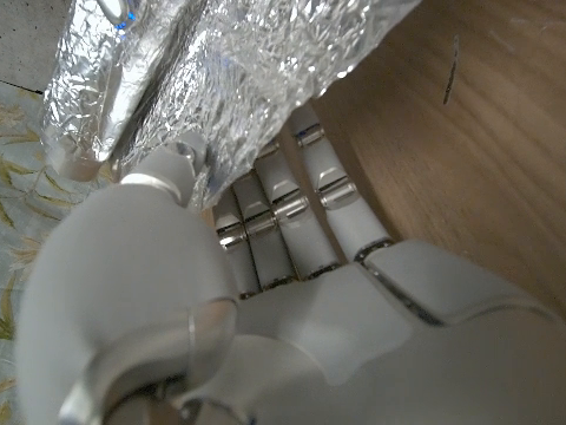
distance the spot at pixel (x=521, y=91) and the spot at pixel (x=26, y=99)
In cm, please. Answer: They're about 76.8 cm apart.
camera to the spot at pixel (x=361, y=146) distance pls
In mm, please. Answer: Looks like 198 mm.
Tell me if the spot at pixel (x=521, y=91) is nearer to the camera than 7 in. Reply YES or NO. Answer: YES
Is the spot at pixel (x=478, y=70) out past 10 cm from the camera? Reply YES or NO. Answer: YES
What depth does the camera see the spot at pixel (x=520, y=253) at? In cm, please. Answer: 12.0 cm or so.
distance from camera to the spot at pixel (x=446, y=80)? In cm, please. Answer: Estimated at 16.3 cm.
